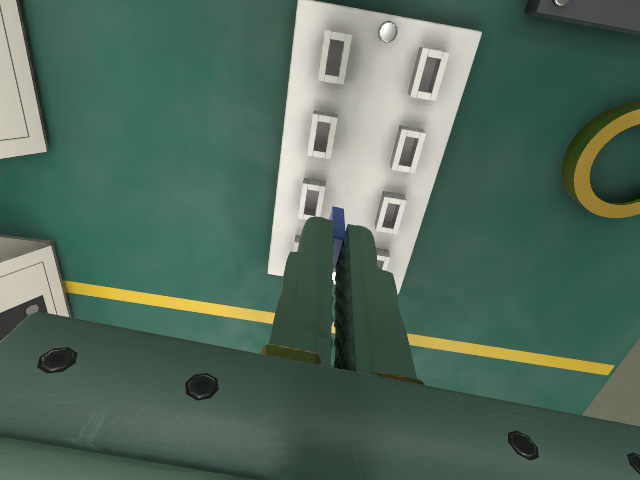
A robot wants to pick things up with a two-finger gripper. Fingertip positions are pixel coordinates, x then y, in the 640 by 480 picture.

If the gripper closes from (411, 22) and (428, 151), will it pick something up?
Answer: No

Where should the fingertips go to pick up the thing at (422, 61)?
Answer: [[389, 68], [464, 78]]

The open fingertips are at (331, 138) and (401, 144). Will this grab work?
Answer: No

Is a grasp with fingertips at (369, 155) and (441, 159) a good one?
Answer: Yes

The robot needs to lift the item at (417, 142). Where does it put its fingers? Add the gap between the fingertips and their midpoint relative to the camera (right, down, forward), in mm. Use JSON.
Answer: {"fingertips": [[371, 143], [441, 152]], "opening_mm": 36, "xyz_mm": [45, -47, 199]}

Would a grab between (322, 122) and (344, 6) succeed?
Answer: No

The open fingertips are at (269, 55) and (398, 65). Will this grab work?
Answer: Yes

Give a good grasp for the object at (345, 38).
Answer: [[297, 50], [371, 64]]

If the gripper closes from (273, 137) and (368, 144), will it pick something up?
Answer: Yes

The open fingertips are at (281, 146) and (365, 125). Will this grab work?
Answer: Yes

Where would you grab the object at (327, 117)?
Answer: [[288, 127], [356, 139]]

